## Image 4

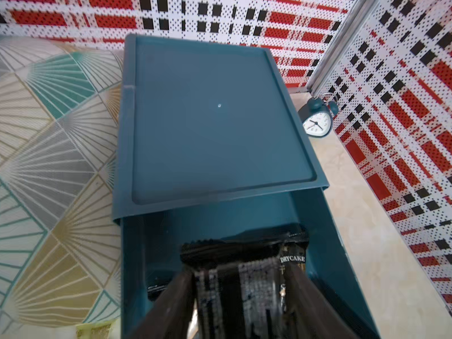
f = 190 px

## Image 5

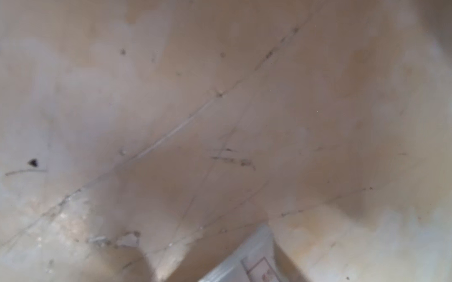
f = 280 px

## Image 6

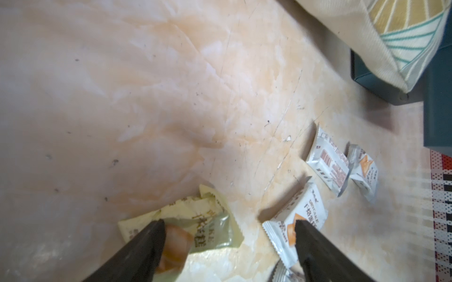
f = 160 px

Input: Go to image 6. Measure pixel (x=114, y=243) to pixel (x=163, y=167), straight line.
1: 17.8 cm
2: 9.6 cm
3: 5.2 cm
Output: 3
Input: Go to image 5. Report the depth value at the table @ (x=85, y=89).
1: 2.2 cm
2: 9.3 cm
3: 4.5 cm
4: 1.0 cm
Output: 2
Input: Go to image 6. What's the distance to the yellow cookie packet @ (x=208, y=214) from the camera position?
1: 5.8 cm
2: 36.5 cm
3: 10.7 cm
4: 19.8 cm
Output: 3
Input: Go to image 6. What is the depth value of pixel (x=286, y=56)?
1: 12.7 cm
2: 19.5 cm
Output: 2
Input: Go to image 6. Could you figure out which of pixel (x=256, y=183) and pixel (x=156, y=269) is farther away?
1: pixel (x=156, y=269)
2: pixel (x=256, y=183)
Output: 2
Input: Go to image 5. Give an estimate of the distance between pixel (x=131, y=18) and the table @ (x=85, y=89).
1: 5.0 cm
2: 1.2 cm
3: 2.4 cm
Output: 3
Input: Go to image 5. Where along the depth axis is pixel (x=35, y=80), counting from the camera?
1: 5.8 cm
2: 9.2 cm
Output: 2
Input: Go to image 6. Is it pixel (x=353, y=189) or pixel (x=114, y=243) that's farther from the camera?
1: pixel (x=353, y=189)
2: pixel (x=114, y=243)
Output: 1
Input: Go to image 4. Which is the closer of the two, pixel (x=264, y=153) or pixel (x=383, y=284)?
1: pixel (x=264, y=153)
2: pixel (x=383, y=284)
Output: 1
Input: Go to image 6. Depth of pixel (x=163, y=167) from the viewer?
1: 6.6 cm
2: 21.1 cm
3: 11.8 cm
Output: 3
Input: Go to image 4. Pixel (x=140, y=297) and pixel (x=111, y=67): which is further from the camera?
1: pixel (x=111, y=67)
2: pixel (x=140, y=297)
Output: 1
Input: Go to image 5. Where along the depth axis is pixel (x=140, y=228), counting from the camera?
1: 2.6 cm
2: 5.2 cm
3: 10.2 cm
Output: 3
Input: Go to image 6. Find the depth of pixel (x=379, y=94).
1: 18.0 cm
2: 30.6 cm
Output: 2
